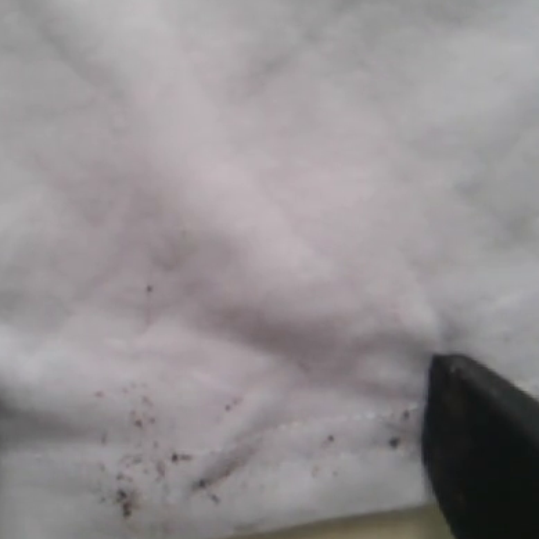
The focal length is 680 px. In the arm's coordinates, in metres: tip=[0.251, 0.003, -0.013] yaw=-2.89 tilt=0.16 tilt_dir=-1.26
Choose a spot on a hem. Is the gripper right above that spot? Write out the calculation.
Hem: pixel (311, 444)
Where the gripper would land: (206, 408)
Error right in the picture ≈ 0.019 m
Error up in the picture ≈ -0.007 m
Picture right, in the arm's axes = (cos(yaw), sin(yaw)) = (cos(-2.89), sin(-2.89)) = (-0.969, -0.249)
Picture up, in the arm's axes = (-sin(yaw), cos(yaw)) = (0.249, -0.969)
Move = error right × picture right + error up × picture up = 0.019 × (-0.969, -0.249) + (-0.007) × (0.249, -0.969) = (-0.020, 0.002) m
Target = tip + move = (0.251, 0.003) + (-0.020, 0.002) = (0.231, 0.005) m
Distance to move = √((-0.020)² + 0.002²) = 0.02010 m
Lined up (within 0.02 m)? 0.02010 ≥ 0.02, so no
